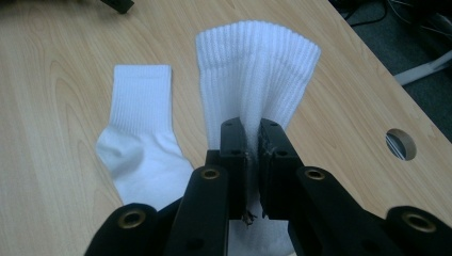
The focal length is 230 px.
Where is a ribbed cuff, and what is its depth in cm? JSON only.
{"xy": [140, 114], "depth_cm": 27.8}
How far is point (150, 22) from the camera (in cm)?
34.3
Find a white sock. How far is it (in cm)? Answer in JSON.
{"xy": [146, 163], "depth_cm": 25.5}
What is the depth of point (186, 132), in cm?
28.4
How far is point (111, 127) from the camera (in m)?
0.254
